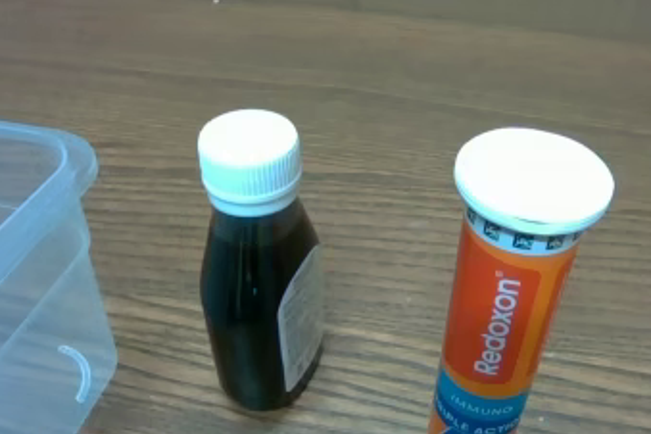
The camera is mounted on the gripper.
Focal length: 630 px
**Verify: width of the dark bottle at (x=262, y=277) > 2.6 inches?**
no

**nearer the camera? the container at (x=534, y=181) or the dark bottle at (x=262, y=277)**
the container

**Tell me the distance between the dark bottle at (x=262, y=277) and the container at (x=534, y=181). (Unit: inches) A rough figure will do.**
about 4 inches

